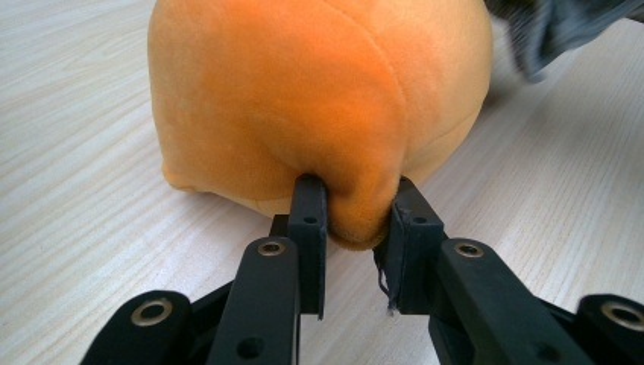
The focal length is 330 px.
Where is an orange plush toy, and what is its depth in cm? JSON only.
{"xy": [330, 88], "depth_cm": 7.6}
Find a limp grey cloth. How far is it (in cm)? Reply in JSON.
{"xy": [553, 26], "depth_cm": 14.0}
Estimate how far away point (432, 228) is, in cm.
7.2
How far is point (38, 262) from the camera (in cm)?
13.9
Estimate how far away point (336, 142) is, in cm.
7.7
